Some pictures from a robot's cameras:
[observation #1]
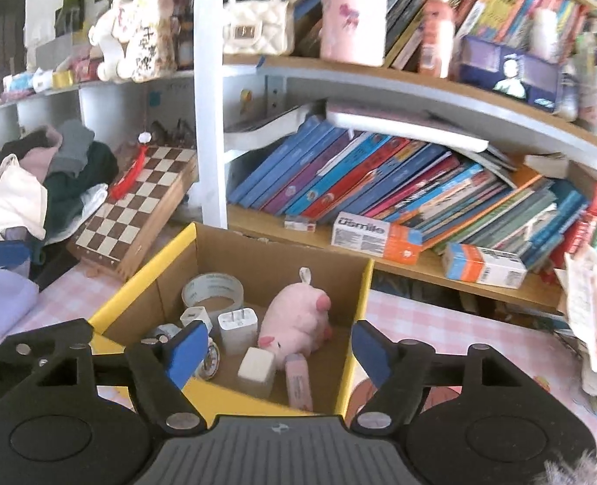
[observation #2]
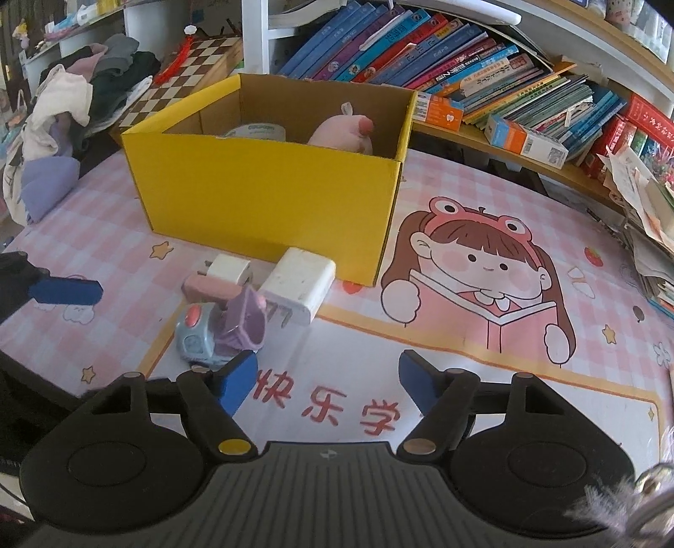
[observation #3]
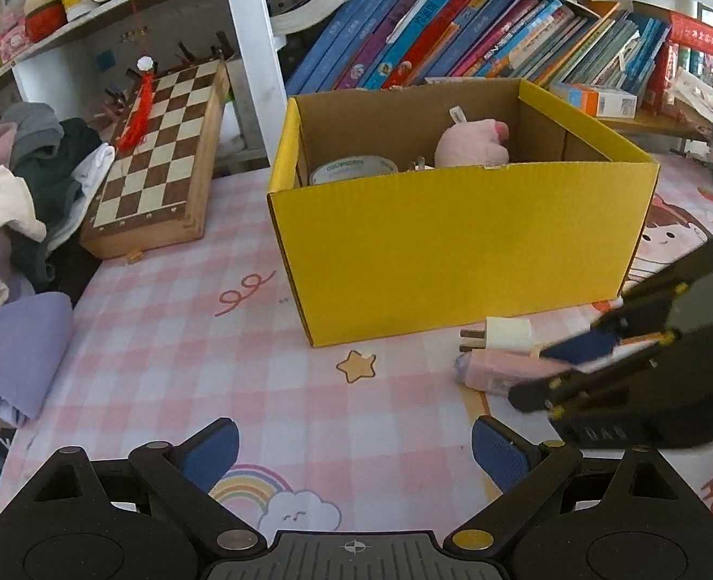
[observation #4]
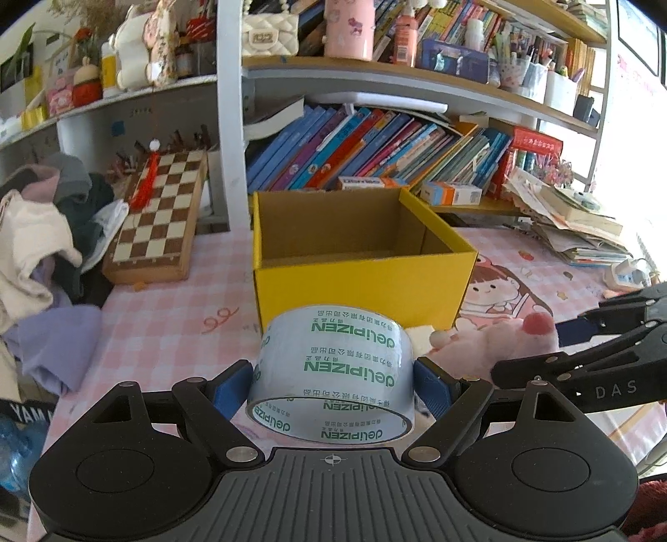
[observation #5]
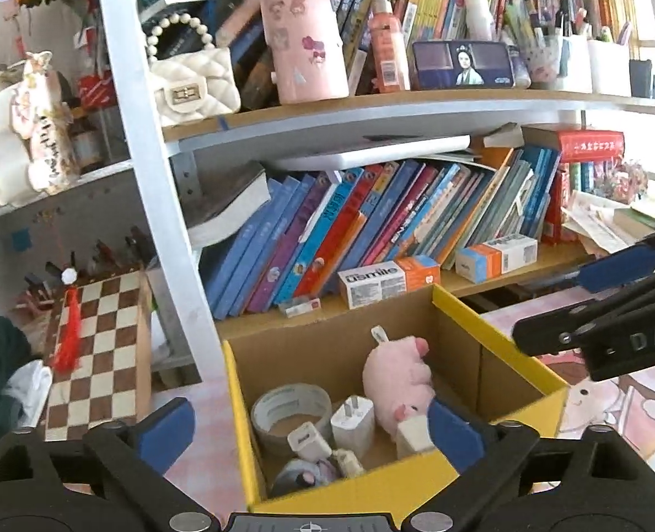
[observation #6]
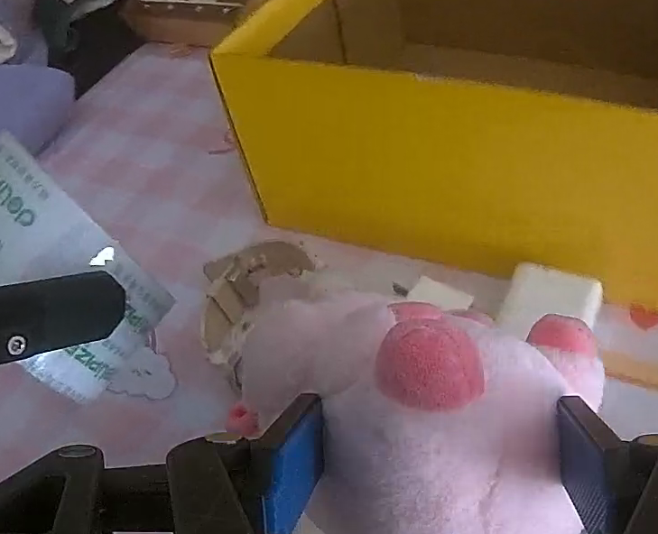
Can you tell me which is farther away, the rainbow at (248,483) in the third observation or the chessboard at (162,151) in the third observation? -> The chessboard is more distant.
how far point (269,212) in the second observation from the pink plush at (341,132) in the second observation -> 15.2 centimetres or so.
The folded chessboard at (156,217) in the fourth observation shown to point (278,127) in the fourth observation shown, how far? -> Roughly 27.1 centimetres in a straight line.
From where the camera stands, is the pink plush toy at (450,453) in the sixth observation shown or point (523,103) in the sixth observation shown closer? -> That's the pink plush toy at (450,453) in the sixth observation shown.
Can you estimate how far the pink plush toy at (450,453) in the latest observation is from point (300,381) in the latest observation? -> Best guess: 3.5 centimetres.
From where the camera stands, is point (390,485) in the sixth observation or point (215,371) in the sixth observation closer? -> Point (390,485) in the sixth observation is the nearer one.
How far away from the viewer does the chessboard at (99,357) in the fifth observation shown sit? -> The camera is 43.0 centimetres from the chessboard at (99,357) in the fifth observation shown.
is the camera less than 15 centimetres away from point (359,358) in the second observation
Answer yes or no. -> No.
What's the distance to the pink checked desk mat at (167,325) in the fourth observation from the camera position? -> Looks like 36.6 centimetres.
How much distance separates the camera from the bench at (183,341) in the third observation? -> I'd say 29.1 centimetres.
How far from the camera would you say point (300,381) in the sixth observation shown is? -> 13.2 centimetres or so.
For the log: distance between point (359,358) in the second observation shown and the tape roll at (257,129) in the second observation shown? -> approx 33.3 centimetres
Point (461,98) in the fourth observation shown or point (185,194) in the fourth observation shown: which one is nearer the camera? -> Point (185,194) in the fourth observation shown is closest.
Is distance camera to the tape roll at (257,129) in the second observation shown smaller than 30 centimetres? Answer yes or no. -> No.
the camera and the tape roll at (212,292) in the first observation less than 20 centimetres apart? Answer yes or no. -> No.
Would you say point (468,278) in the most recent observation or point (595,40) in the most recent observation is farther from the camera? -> point (595,40) in the most recent observation
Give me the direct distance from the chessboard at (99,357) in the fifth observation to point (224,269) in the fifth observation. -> About 22.3 centimetres.
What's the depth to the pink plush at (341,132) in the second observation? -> It's 31.9 centimetres away.
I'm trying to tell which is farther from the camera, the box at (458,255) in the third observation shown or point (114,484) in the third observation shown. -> The box at (458,255) in the third observation shown, it's more distant.
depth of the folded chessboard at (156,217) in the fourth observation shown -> The camera is 44.2 centimetres from the folded chessboard at (156,217) in the fourth observation shown.
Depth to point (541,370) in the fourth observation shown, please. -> Around 13.2 centimetres.
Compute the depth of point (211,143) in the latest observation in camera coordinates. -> About 46.8 centimetres.
